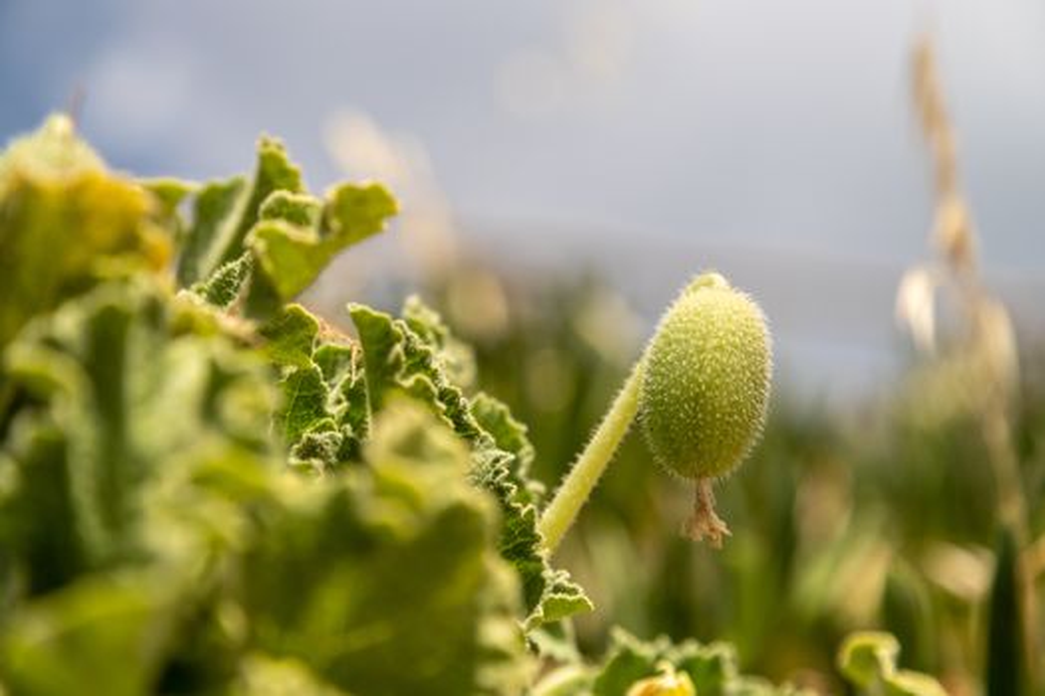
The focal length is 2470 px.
The photo places the green oval fruit at pixel column 705, row 380 at a depth of 0.49 meters.
Between point column 94, row 241 and the green leaf at pixel column 488, row 462, the greater distance from the camera belongs to the green leaf at pixel column 488, row 462.
From the camera's viewpoint, the closer of the fruit stem at pixel column 592, row 462 and point column 227, row 424 is point column 227, row 424.
The green leaf at pixel column 488, row 462 lies at a distance from the green oval fruit at pixel column 705, row 380 of about 0.05 meters.
The range from the camera to point column 14, row 404 is 0.37 meters.
The distance from the camera to point column 94, row 569 comes out to 0.35 meters.
